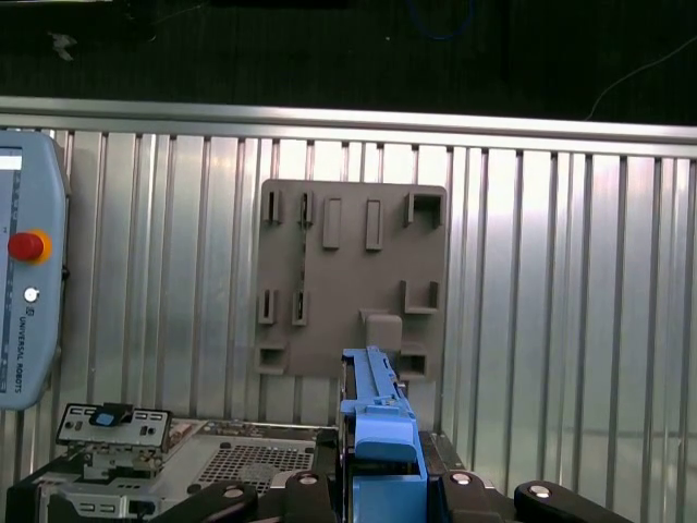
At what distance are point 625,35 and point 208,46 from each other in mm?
1284

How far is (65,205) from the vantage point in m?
0.46

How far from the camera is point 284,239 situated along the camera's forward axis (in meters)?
0.48

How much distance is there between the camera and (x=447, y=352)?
48.8cm

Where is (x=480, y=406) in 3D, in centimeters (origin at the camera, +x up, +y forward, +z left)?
(-15.9, 48.8, -15.0)

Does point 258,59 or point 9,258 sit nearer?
point 9,258

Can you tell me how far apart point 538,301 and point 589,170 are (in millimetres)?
162

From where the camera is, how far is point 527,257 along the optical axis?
19.25 inches

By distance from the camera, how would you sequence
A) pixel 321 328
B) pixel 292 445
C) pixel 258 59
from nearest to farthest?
pixel 292 445 < pixel 321 328 < pixel 258 59

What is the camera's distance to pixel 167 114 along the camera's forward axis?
0.49m

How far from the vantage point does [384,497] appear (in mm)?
116

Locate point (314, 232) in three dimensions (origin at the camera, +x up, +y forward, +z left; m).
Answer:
(0.038, 0.476, 0.038)

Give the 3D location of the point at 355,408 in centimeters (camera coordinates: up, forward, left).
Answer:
(-4.6, 14.1, -0.2)

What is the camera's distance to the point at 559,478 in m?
0.49

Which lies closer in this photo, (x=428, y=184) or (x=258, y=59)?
(x=428, y=184)

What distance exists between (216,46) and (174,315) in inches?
44.19

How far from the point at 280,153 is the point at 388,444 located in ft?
1.38

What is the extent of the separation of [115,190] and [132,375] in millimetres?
213

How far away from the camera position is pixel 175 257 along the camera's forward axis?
48.9cm

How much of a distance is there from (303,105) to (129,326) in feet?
3.28

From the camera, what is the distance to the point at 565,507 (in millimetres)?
98

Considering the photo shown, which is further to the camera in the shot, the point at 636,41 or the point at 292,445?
the point at 636,41

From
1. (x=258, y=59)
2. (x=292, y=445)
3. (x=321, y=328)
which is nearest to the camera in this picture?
(x=292, y=445)
